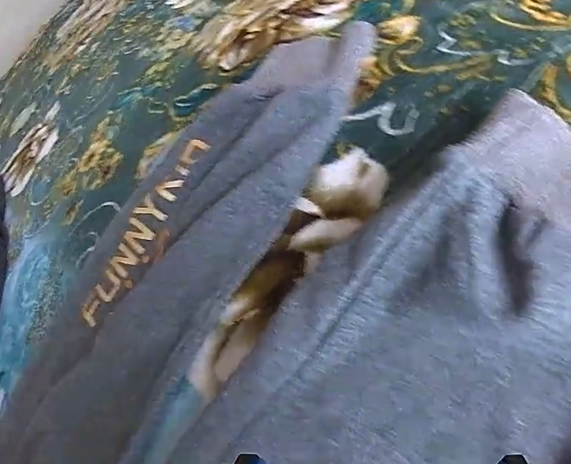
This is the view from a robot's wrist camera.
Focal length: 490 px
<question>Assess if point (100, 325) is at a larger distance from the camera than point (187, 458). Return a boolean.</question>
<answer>true</answer>
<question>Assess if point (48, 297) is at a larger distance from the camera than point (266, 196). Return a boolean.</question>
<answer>true</answer>
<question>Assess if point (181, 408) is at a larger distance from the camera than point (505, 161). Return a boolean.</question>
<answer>true</answer>
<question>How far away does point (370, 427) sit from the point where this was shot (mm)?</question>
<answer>183 mm</answer>
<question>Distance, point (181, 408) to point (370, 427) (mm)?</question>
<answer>116 mm</answer>
